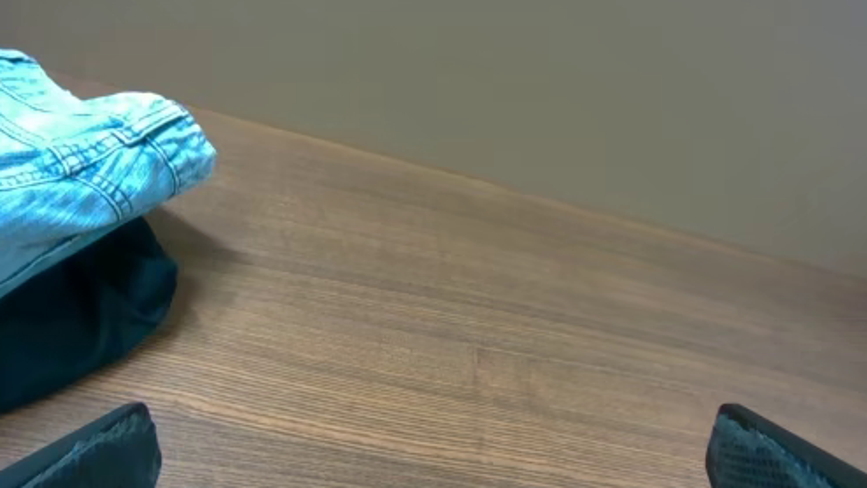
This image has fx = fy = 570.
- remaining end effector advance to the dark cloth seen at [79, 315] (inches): 6.4
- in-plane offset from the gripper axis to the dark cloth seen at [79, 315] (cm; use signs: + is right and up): (-17.8, -8.9)
